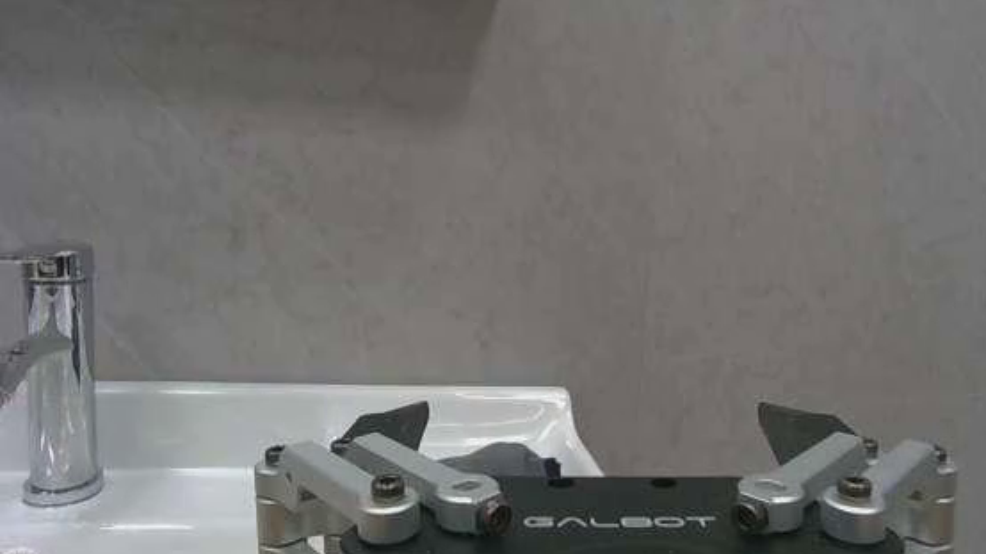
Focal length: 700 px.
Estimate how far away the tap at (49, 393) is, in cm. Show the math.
Real span ≈ 19.2 cm
Edge pixels: (43, 247), (54, 505)
Span in the image = √((54 − 43)² + (505 − 247)²) = 258 px
Distance from the camera = focal length × real span ÷ span in the image = 700 × 19.2 ÷ 258 = 52.1 cm
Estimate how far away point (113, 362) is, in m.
0.588
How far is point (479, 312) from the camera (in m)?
0.659
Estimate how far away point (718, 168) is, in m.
0.703
